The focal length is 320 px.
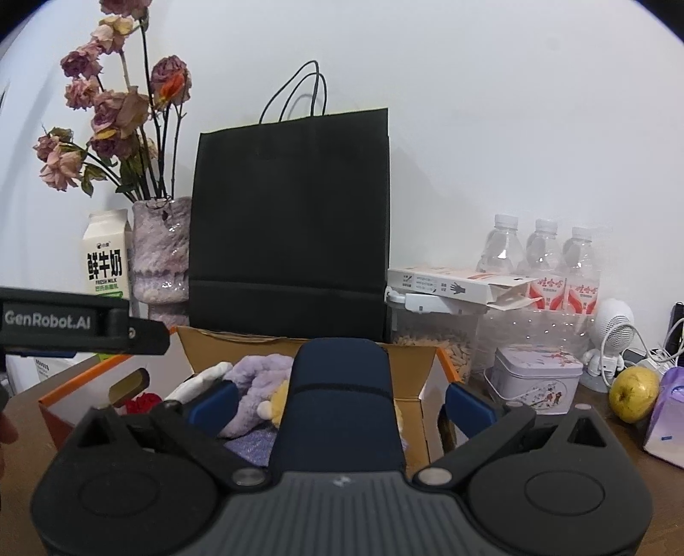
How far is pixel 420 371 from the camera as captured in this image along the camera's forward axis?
341 mm

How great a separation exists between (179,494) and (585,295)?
0.467m

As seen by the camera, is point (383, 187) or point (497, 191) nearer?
point (383, 187)

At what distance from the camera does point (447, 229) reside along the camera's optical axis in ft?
1.361

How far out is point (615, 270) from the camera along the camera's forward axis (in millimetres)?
362

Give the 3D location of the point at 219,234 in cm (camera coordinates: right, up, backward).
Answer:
(-15.2, 9.2, -36.2)

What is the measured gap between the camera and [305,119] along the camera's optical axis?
31.3 cm

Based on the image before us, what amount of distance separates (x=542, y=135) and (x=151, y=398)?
59.3 centimetres

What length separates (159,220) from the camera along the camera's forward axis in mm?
366

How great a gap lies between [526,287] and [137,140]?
20.09 inches

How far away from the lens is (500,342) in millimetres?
372

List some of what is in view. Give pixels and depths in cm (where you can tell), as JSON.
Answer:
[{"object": "yellow fruit", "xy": [633, 396]}, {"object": "dark blue case", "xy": [340, 402]}, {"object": "printed tin", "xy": [535, 381], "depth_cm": 29.8}]

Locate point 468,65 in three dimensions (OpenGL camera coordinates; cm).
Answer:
(18.7, 36.4, -34.3)

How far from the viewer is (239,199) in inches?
13.73

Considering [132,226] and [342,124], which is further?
[132,226]

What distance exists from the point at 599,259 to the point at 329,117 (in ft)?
1.421

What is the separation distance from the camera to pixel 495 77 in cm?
33.9
